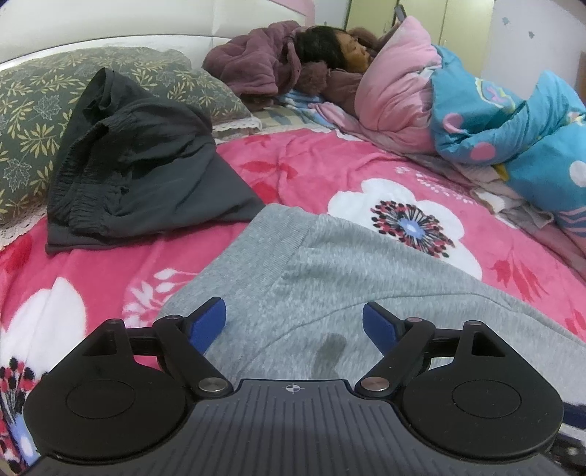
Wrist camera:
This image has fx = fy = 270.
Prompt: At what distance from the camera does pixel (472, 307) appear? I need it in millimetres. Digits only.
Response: 219

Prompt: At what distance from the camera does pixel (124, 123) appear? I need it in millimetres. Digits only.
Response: 224

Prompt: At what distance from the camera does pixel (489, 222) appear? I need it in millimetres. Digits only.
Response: 448

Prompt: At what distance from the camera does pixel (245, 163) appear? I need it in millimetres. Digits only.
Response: 434

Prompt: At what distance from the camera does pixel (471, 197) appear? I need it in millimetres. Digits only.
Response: 537

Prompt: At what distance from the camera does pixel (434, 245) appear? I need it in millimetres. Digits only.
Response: 348

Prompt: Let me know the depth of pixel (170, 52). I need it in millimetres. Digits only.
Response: 421

